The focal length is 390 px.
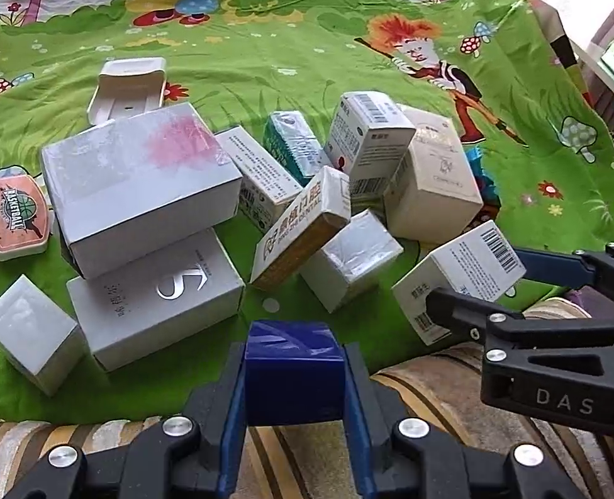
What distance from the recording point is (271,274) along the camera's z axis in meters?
0.21

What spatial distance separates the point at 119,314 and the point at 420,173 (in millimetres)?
194

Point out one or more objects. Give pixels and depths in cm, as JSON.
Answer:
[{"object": "striped cushion", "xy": [273, 497], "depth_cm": 10.9}, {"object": "glossy dark-blue rigid block", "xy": [294, 368], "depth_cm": 10.4}]

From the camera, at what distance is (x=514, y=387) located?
110mm

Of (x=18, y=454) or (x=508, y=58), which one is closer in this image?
(x=18, y=454)

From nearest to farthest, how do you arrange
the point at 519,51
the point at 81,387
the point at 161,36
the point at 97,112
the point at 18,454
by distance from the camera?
the point at 18,454
the point at 81,387
the point at 97,112
the point at 161,36
the point at 519,51

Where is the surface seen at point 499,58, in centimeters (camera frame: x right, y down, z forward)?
(25.8, -25.4, 42.7)

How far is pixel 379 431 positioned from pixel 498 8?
609 millimetres

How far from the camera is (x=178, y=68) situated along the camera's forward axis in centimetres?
33.4

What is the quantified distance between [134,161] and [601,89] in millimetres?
1182

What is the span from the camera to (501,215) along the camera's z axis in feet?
1.04

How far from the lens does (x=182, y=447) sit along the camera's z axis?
70mm

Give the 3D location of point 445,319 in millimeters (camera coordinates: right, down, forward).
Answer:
(65, 33, 174)

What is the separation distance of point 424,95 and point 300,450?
39.6cm

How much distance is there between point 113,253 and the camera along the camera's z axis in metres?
0.16

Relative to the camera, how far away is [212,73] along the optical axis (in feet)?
1.11

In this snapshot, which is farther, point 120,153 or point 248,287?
point 248,287

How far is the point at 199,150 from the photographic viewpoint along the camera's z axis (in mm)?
183
